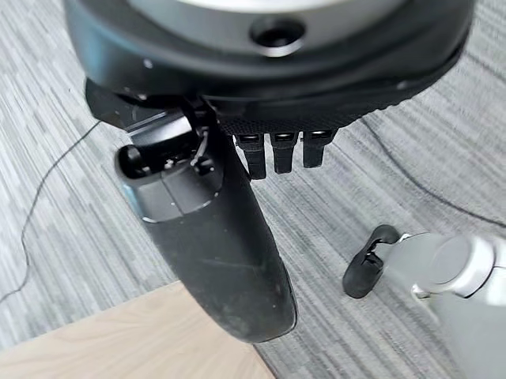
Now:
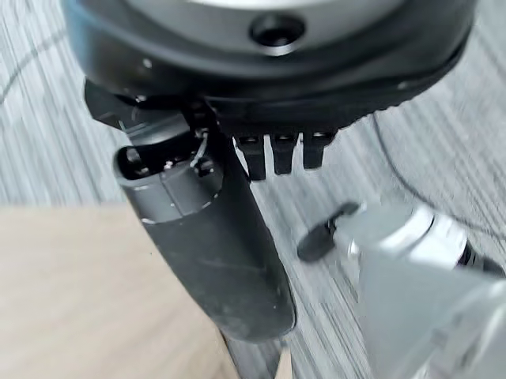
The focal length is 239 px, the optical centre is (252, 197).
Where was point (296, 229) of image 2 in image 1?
[334, 264]
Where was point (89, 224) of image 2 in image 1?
[140, 315]
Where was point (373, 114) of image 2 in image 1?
[377, 137]
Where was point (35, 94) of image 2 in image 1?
[61, 194]
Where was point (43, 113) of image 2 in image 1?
[71, 209]
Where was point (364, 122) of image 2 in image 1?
[370, 146]
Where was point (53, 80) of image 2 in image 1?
[76, 178]
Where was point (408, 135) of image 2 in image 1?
[418, 148]
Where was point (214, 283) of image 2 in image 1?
on the gripper
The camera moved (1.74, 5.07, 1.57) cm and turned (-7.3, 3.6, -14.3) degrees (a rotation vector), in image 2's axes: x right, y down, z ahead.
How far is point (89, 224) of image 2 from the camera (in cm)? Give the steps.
Match in image 1: (140, 315)
Lens distortion: small
With the camera's turn undone = (140, 315) rotated by (7.3, -3.6, 14.3) degrees = (105, 251)
Parallax in y = 251 - 224 = 27 px
Pixels from centre = 251 - 197 = 54 px
Depth = (focal length * move down - pixels from centre * move ahead) / parallax = (239 * 5.07 - 54 * 1.57) / 27 = (1211.73 - 84.78) / 27 = 1126.95 / 27 = 41.7 cm
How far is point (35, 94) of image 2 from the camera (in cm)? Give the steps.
Match in image 1: (61, 194)
Lens distortion: small
With the camera's turn undone = (61, 194) rotated by (7.3, -3.6, 14.3) degrees = (41, 110)
Parallax in y = 110 - 94 = 16 px
Pixels from centre = 110 - 197 = -87 px
Depth = (focal length * move down - pixels from centre * move ahead) / parallax = (239 * 5.07 - (-87) * 1.57) / 16 = (1211.73 - (-136.59)) / 16 = 1348.32 / 16 = 84.3 cm
